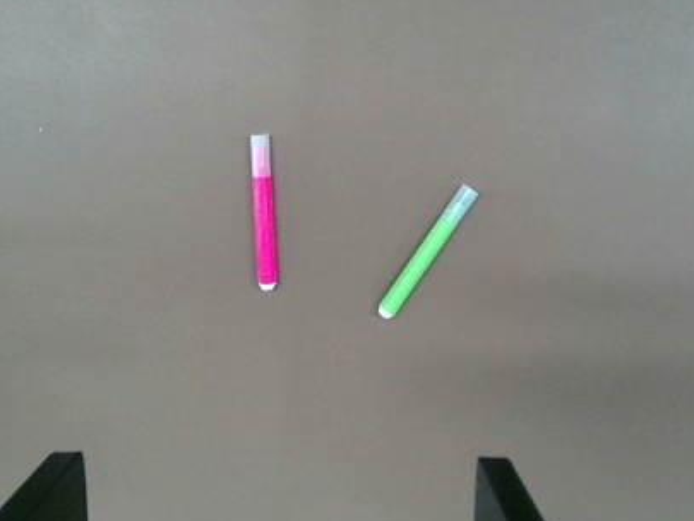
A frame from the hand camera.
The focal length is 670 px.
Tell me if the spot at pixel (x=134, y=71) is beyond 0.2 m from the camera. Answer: yes
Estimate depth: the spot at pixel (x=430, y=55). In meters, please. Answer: Looks like 0.540 m.
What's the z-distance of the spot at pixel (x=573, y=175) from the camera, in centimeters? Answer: About 55.9 cm.
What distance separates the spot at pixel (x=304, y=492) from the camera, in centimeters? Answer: Close to 62.3 cm.
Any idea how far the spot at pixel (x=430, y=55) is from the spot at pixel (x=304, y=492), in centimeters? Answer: Estimated: 40.8 cm.
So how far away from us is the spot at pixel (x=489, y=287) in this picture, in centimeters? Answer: Estimated at 58.0 cm.
